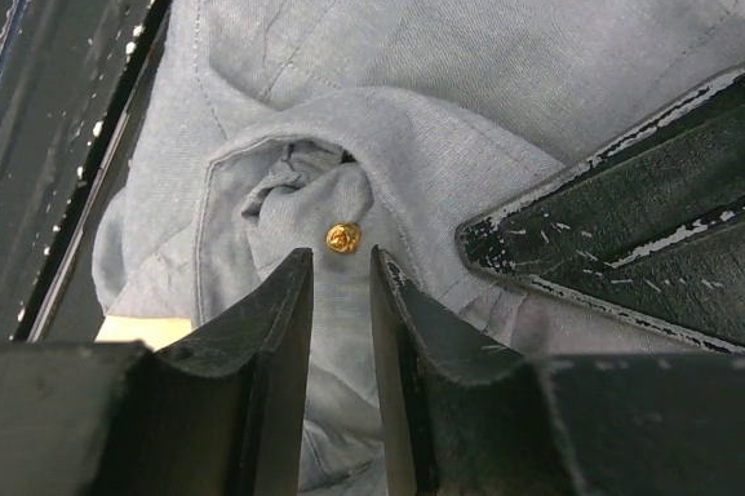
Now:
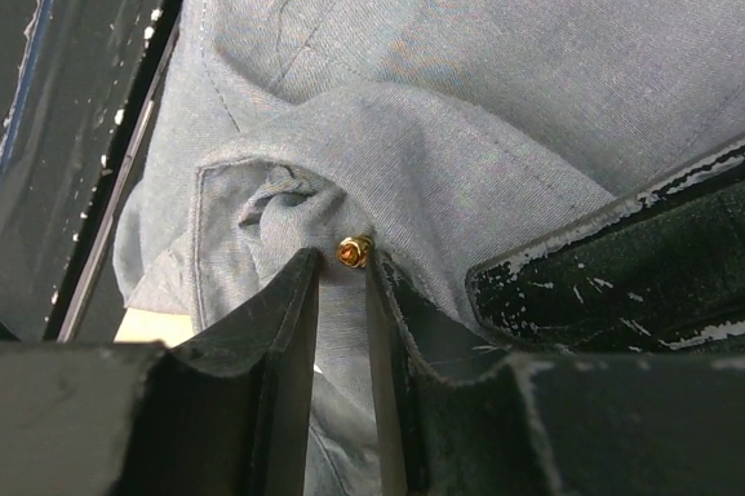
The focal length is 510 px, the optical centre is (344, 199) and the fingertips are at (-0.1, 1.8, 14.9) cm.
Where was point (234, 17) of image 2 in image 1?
[225, 37]
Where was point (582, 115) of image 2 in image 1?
[532, 120]
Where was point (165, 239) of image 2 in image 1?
[151, 245]
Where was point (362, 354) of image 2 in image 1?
[353, 332]
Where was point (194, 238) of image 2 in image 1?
[198, 229]
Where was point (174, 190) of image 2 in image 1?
[160, 198]
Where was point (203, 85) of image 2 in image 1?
[194, 98]
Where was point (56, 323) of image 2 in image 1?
[20, 341]
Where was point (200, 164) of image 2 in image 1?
[211, 159]
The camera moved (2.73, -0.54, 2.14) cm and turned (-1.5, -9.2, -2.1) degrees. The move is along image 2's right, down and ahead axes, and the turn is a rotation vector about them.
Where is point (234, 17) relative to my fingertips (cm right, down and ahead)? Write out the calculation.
Same point in image 1: (225, 37)
Lens distortion: small
With the camera's turn undone = (225, 37) rotated by (1.5, 9.2, 2.1) degrees = (314, 23)
Shift in x = 314 − 234 = 80 px
Pixels from centre = 314 − 344 = -30 px
Depth = (focal length × move right − pixels from centre × move ahead) ÷ shift = (510 × 2.73 − (-30) × 2.14) ÷ 80 = (1392.3 − (-64.2)) ÷ 80 = 1456.5 ÷ 80 = 18.2 cm
Right of the camera = (x − centre x) × depth ÷ focal length = (234 − 344) × 18.2 ÷ 510 = -3.9 cm
Down from the camera = (y − centre y) × depth ÷ focal length = (17 − 199) × 18.2 ÷ 510 = -6.5 cm
From the fingertips = (right, down, depth) − fingertips = (-3.9, -6.5, 18.2) − (-0.1, 1.8, 14.9) = (-3.8, -8.3, 3.3) cm
Is that point where the fingertips would close? no
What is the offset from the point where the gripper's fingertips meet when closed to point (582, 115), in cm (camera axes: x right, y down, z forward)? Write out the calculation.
Same point in image 1: (532, 120)
Lens distortion: small
With the camera's turn undone = (532, 120) rotated by (1.5, 9.2, 2.1) degrees = (636, 109)
Shift in x = 636 − 582 = 54 px
Pixels from centre = 636 − 344 = 292 px
Depth = (focal length × move right − pixels from centre × move ahead) ÷ shift = (510 × 2.73 − 292 × 2.14) ÷ 54 = (1392.3 − 624.88) ÷ 54 = 767.42 ÷ 54 = 14.2 cm
Right of the camera = (x − centre x) × depth ÷ focal length = (582 − 344) × 14.2 ÷ 510 = 6.6 cm
Down from the camera = (y − centre y) × depth ÷ focal length = (115 − 199) × 14.2 ÷ 510 = -2.3 cm
From the fingertips = (right, down, depth) − fingertips = (6.6, -2.3, 14.2) − (-0.1, 1.8, 14.9) = (6.7, -4.1, -0.7) cm
Is that point where the fingertips would close? no
